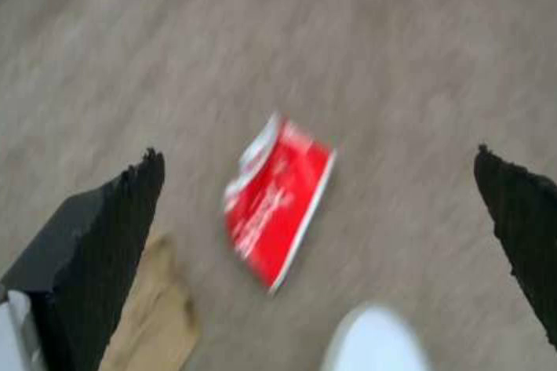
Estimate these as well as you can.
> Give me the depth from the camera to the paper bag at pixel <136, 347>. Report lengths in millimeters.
326 mm
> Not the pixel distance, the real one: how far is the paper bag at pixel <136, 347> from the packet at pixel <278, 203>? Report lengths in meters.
0.174 m
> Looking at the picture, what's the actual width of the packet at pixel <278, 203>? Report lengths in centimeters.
9.5 cm
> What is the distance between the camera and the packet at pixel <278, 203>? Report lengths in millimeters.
420 mm
